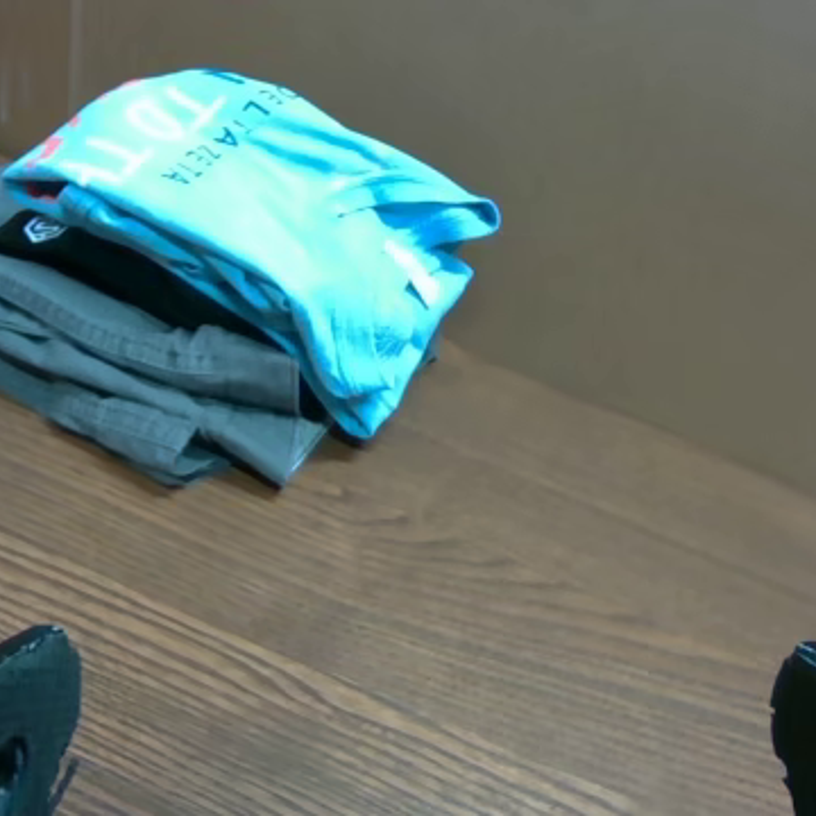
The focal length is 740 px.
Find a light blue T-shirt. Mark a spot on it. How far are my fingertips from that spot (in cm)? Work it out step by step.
Where the fingertips would meet: pixel (427, 671), depth ≈ 9.5 cm
Light blue T-shirt: pixel (200, 168), depth ≈ 39.1 cm
Forward = object depth − fingertip depth = 39.1 − 9.5 = 29.6 cm
Right of the fingertips ≈ -12.4 cm
Down from the fingertips ≈ -16.2 cm
Distance = √(forward² + right² + down²) = √(29.6² + (-12.4)² + (-16.2)²) = 35.9 cm
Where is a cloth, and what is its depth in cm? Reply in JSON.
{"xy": [182, 397], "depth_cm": 36.4}
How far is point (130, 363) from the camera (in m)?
0.364
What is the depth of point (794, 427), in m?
0.594
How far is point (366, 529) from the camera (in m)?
0.383
